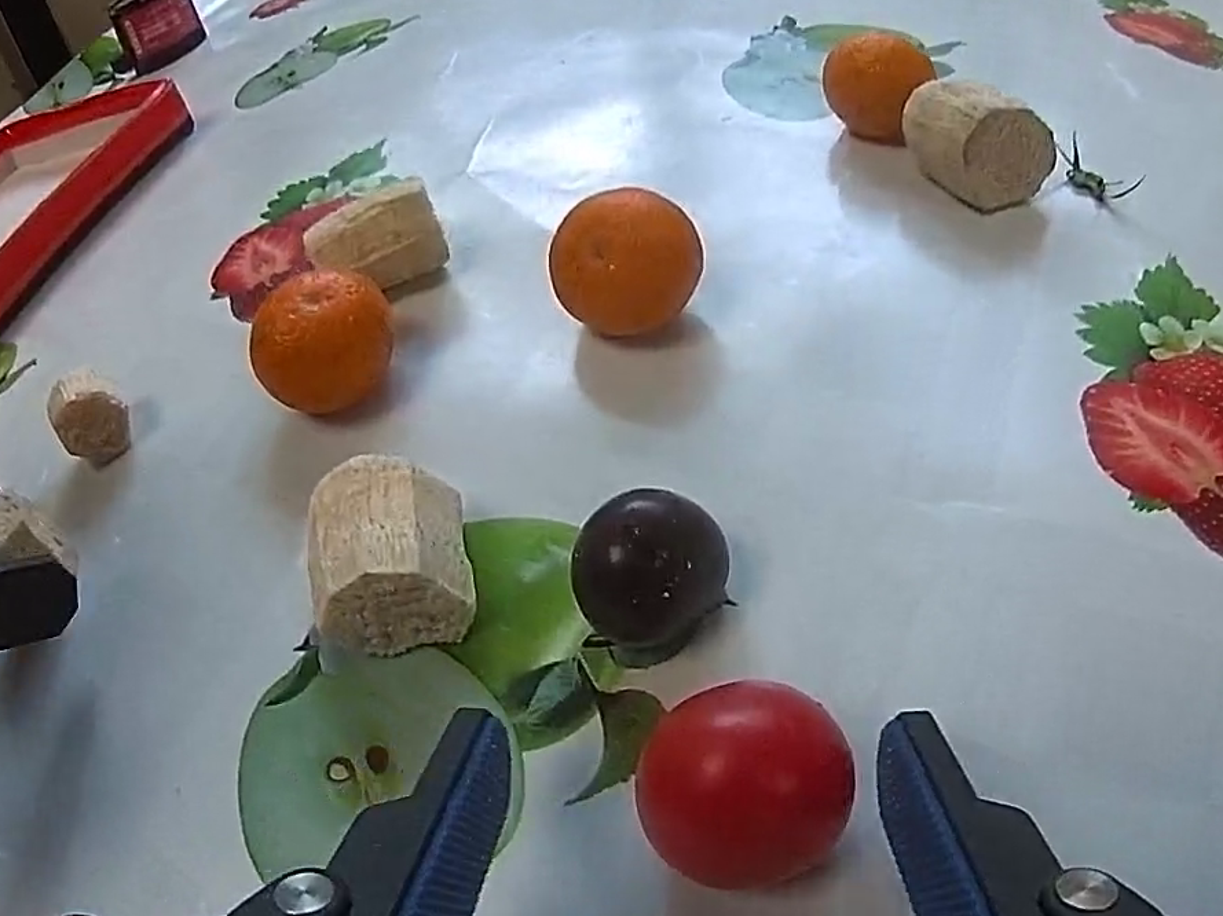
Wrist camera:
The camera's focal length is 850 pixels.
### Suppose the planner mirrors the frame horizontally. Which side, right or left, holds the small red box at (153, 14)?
Right

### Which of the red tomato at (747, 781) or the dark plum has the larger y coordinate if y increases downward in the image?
The red tomato

